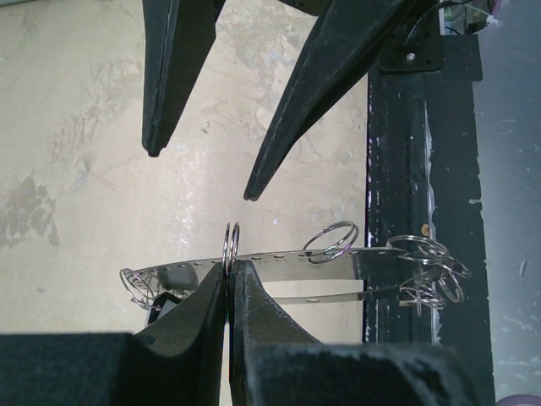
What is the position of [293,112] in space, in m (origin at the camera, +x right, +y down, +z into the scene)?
(0.007, -0.027, 0.107)

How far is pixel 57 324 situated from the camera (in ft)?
1.31

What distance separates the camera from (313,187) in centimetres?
41.2

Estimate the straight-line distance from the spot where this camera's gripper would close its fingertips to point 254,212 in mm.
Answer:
264

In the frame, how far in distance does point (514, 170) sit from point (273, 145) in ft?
1.19

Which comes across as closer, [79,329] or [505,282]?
[505,282]

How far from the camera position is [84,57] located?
0.52 m

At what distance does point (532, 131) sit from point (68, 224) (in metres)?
0.54

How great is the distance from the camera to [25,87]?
0.52 m

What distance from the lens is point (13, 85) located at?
52.8 cm

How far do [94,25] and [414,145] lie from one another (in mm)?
496

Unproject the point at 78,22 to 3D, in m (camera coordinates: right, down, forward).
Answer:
(-0.300, -0.282, 0.551)

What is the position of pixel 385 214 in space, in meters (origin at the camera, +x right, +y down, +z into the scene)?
(0.120, 0.012, 0.388)

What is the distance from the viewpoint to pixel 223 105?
1.520 ft

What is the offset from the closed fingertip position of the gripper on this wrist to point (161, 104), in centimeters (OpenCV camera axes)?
(-2.1, -5.7, -3.1)

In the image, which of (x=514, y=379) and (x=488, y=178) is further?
(x=488, y=178)

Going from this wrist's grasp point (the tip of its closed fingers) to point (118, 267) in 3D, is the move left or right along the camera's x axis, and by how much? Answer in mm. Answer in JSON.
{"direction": "left", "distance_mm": 161}

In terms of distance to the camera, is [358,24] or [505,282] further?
[505,282]

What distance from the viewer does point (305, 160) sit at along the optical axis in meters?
0.42

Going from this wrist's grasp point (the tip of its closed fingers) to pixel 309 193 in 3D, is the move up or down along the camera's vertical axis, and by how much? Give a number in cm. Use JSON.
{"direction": "up", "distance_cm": 3.6}

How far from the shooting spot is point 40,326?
1.314ft

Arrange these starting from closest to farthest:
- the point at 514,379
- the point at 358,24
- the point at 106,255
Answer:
the point at 358,24, the point at 514,379, the point at 106,255

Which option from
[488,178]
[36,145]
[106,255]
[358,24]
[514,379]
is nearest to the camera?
[358,24]

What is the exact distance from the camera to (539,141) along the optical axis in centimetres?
38.5

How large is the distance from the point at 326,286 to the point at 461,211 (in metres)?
0.16

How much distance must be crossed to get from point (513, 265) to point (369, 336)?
15.2 cm
